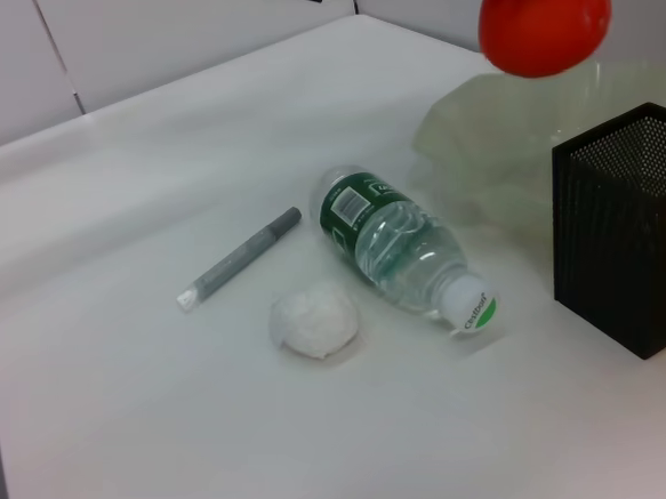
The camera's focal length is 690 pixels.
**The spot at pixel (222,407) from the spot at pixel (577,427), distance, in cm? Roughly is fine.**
20 cm

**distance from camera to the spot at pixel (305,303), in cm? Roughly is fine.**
44 cm

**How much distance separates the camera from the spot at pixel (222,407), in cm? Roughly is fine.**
42 cm

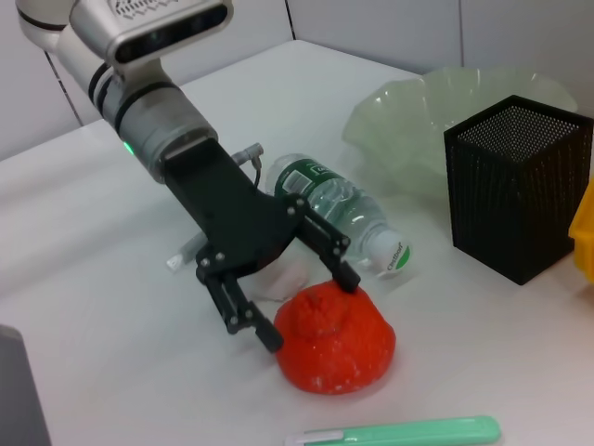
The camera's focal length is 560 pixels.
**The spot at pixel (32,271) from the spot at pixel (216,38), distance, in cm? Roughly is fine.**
54 cm

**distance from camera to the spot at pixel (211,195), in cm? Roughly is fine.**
38 cm

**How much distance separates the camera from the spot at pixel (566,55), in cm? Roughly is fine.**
58 cm

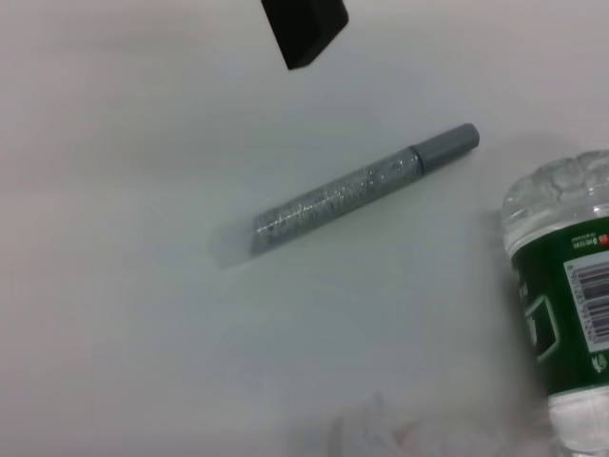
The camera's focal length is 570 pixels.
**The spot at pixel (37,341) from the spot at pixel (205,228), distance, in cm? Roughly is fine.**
8 cm

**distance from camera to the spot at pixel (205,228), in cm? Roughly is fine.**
24 cm

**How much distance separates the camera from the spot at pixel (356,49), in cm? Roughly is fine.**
29 cm

